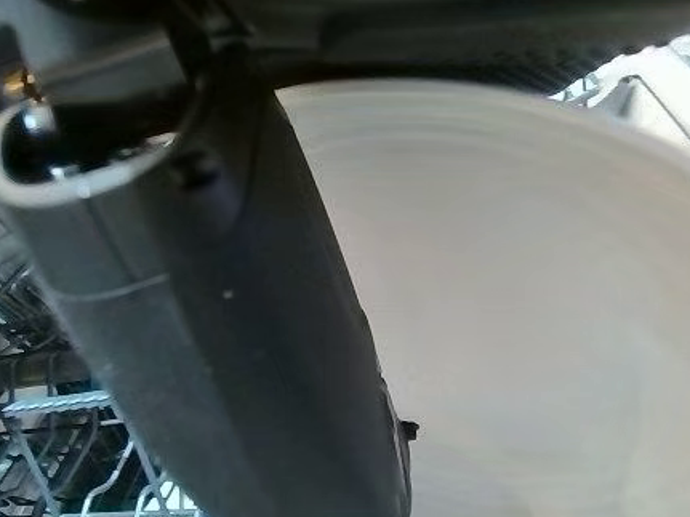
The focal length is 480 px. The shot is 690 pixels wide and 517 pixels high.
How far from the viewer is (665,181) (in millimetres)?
79

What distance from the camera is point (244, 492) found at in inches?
3.01

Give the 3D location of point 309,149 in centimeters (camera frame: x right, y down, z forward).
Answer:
(-0.6, -1.9, 8.5)

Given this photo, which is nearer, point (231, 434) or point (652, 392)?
point (231, 434)

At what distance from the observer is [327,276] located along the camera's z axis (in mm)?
69

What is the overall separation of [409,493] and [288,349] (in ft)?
0.191

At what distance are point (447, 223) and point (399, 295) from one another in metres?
0.026

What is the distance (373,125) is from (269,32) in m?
0.029

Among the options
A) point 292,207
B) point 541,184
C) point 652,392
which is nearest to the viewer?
point 292,207

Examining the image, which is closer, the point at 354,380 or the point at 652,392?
the point at 354,380

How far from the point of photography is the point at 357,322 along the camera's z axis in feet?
0.258

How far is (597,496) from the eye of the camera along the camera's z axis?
0.488 ft

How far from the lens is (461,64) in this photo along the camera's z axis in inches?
2.65

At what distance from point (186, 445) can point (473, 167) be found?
6.5 cm

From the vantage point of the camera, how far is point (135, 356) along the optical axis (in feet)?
0.210

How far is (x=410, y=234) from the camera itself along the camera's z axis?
10.6cm

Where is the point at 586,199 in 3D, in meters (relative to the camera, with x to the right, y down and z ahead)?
(0.045, -0.011, 0.086)

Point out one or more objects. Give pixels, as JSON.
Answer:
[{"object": "plate", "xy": [615, 359]}]
